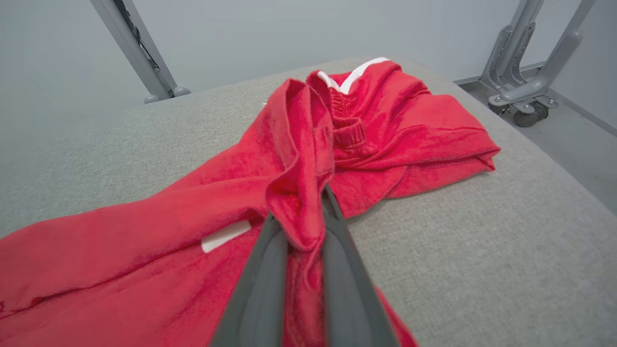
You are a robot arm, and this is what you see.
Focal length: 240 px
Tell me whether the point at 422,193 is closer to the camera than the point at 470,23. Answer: Yes.
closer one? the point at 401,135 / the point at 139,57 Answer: The point at 401,135.
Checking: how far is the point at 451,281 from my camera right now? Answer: 14.1 centimeters.
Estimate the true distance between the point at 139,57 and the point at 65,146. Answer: 36.1 centimeters.
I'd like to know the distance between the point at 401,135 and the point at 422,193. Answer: 4.8 centimeters.
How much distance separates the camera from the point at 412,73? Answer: 32.1 centimeters.
